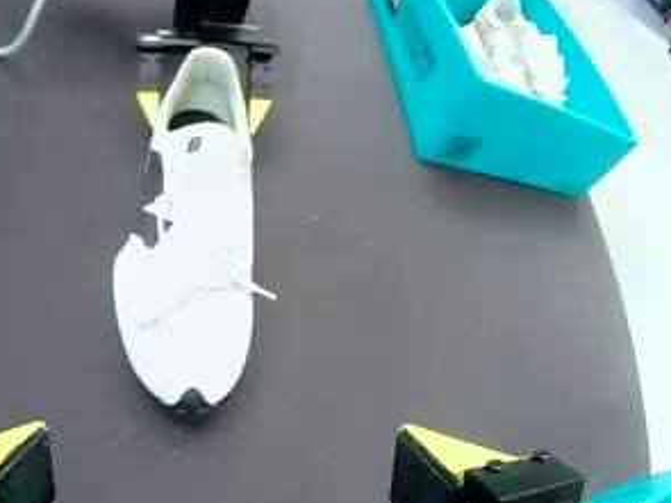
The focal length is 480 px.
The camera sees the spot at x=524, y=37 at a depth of 0.623 m.
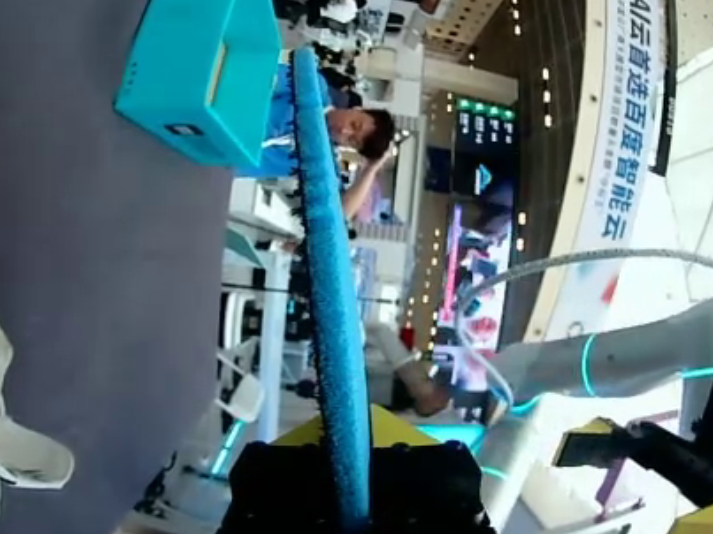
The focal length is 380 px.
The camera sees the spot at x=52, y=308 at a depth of 0.321 m.
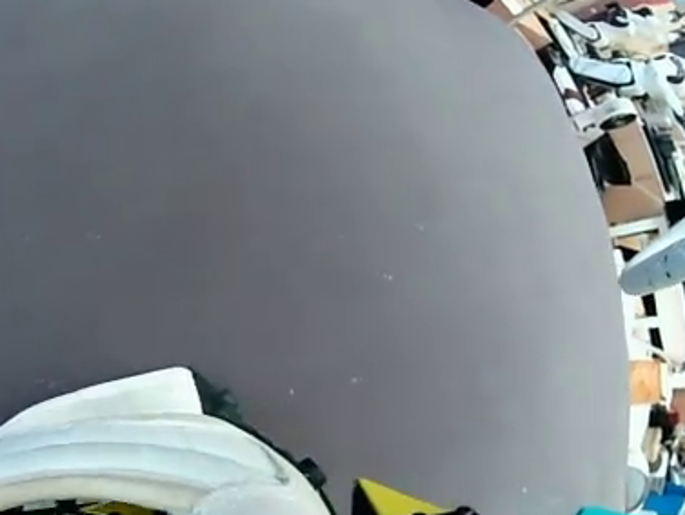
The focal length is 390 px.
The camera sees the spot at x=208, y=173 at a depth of 0.169 m.
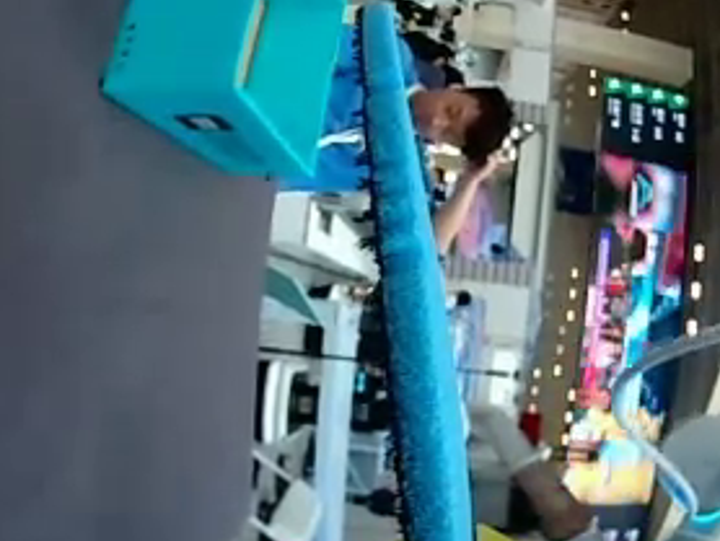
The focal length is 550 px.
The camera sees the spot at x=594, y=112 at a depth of 6.757 m.
